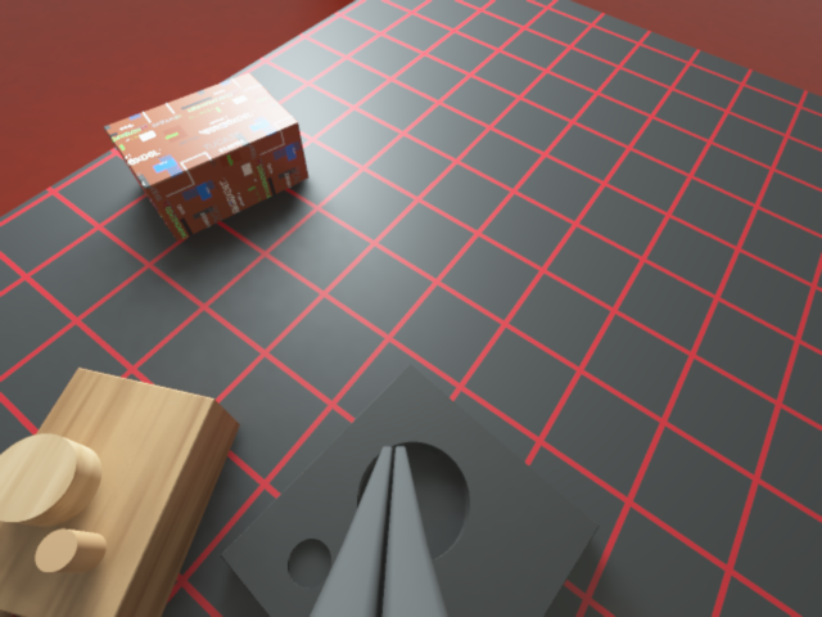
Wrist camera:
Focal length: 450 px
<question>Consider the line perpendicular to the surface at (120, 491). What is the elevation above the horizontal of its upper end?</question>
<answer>90°</answer>
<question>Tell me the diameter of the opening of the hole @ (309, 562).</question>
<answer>19 millimeters</answer>
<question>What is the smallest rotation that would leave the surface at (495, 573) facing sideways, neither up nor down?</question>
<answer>90°</answer>
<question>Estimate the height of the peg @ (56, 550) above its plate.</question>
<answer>19 millimeters</answer>
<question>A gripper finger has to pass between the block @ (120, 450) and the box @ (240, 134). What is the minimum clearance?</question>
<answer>106 millimeters</answer>
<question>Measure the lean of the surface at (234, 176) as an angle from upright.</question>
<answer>0°</answer>
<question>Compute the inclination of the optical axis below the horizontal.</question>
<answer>59°</answer>
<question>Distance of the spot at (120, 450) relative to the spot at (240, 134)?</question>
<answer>192 millimeters</answer>
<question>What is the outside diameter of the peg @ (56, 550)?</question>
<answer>13 millimeters</answer>
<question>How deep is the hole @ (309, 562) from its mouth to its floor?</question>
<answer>3 millimeters</answer>
